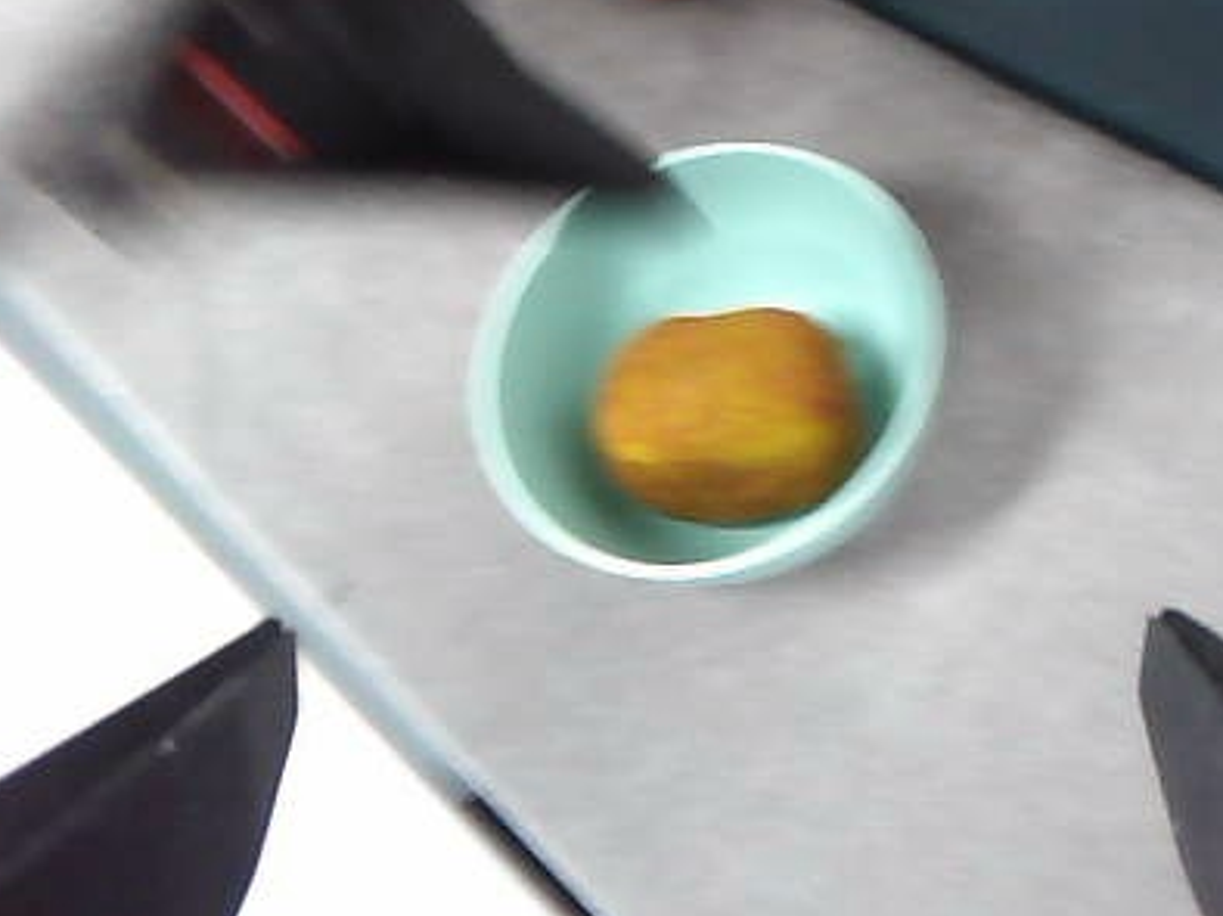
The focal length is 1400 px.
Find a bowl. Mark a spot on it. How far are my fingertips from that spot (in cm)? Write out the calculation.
Where the fingertips would meet: at (731, 661), depth ≈ 12.3 cm
Bowl: at (762, 222), depth ≈ 39.6 cm
Ahead = object depth − fingertip depth = 39.6 − 12.3 = 27.3 cm
Right of the fingertips ≈ 1.1 cm
Down from the fingertips ≈ -5.9 cm
Straight-line distance = √(ahead² + right² + down²) = √(27.3² + 1.1² + (-5.9)²) = 28.0 cm
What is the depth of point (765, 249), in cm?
40.1
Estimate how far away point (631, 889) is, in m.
0.35
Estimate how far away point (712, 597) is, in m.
0.38
